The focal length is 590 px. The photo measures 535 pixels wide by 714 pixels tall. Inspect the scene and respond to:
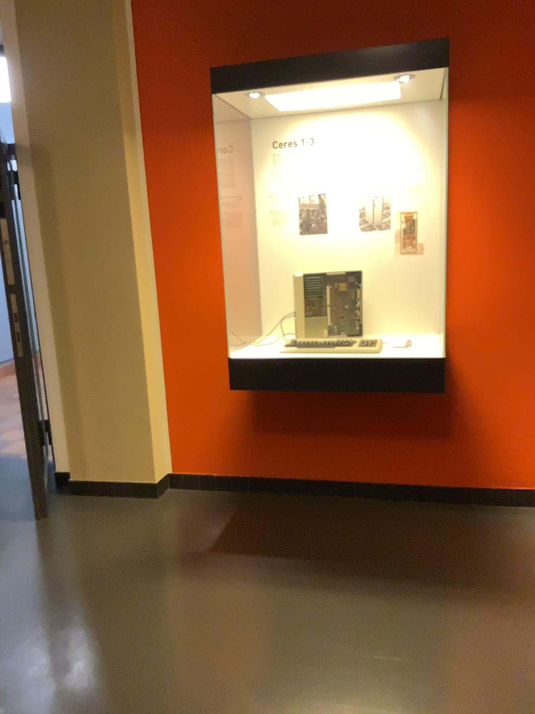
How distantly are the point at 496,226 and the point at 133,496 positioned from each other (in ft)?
7.86

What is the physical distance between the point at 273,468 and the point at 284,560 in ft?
2.51

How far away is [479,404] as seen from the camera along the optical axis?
2980mm

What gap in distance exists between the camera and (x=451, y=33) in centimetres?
270

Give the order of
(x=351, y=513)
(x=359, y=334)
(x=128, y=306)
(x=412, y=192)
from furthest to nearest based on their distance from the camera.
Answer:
(x=128, y=306), (x=351, y=513), (x=359, y=334), (x=412, y=192)

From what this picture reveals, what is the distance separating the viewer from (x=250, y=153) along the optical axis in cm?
301

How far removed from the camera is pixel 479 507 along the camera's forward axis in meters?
2.99

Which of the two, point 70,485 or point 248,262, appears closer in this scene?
point 248,262

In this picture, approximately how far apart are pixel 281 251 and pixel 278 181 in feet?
1.14

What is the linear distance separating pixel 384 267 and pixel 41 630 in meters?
1.91

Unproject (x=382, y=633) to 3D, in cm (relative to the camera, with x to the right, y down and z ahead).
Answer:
(41, 100, 209)

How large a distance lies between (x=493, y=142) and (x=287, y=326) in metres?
1.29

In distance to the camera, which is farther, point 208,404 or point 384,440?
point 208,404

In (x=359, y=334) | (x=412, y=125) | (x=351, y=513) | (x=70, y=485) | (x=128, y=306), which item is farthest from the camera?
(x=70, y=485)

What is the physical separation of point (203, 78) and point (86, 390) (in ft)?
5.85

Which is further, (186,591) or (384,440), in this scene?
(384,440)

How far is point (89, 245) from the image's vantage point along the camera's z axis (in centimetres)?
319

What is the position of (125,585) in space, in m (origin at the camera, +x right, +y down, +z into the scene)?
(-0.59, 0.98, 2.47)

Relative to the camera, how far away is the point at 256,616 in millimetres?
2229

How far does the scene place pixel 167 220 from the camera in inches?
127

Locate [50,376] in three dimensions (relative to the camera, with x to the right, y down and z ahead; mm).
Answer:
(-1278, 162, 3514)

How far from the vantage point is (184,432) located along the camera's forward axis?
3410 mm

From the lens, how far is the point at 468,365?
2957mm
